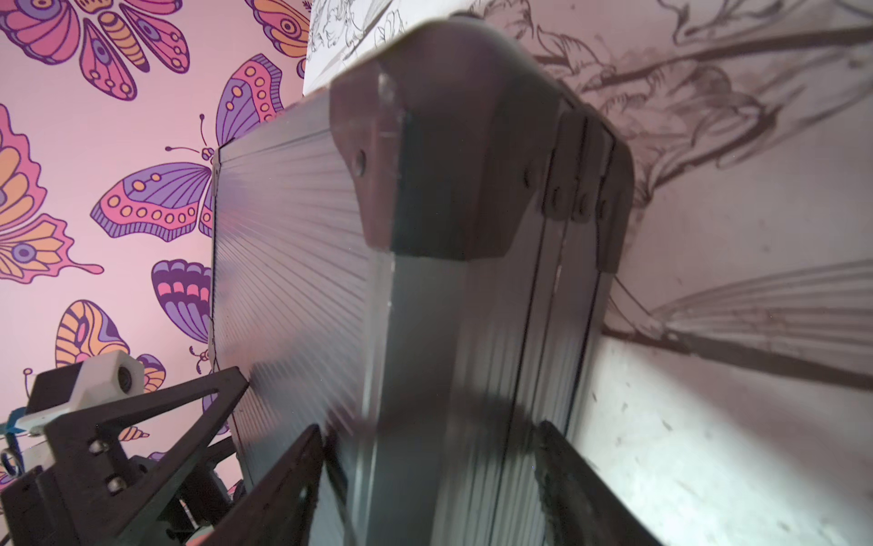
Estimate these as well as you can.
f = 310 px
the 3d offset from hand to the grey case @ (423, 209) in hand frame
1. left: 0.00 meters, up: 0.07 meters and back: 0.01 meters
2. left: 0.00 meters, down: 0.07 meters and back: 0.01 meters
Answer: 1.
